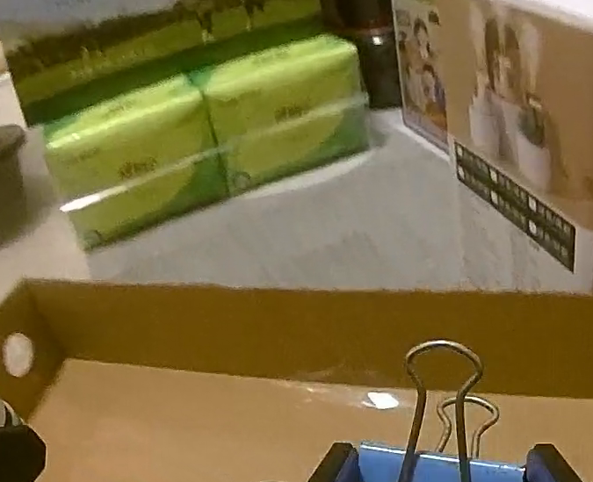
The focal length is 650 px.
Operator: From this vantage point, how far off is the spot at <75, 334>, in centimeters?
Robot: Estimated at 37.4 cm.
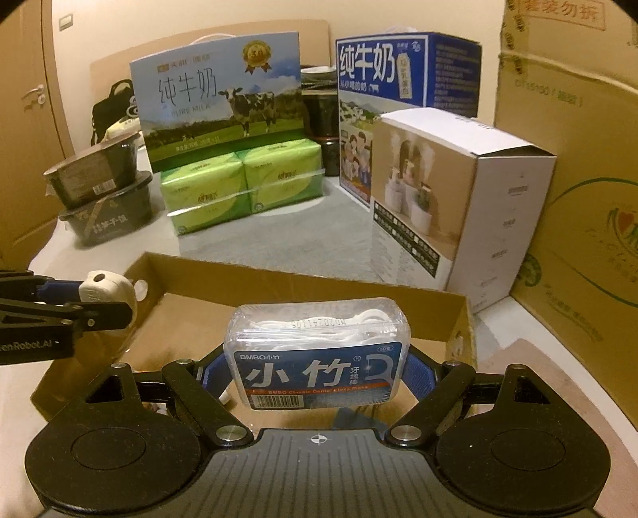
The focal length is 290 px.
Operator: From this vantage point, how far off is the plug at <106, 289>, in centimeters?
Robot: Estimated at 16.7 cm.
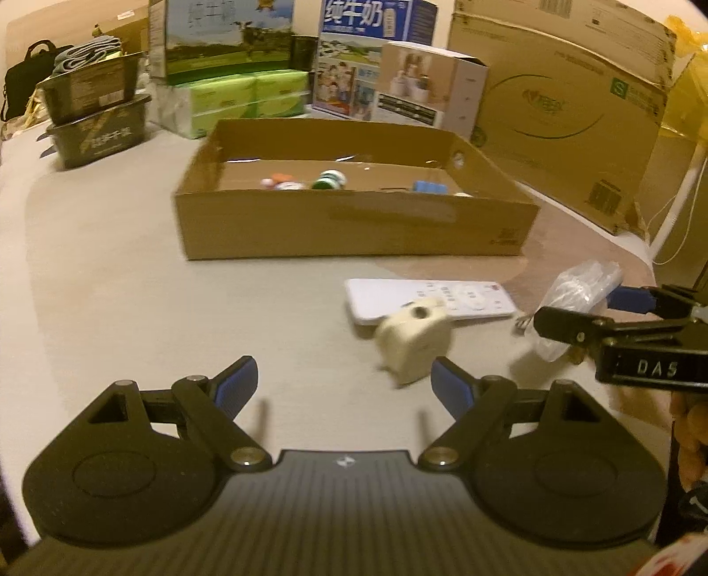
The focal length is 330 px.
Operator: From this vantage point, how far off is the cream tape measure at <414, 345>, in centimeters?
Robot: Estimated at 17.2 cm.
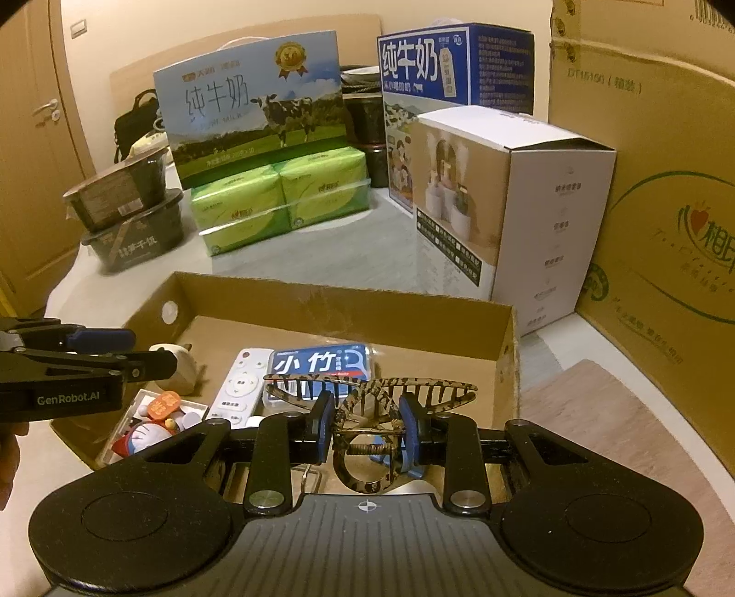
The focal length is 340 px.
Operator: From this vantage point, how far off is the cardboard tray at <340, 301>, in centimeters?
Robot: Estimated at 28.2 cm.
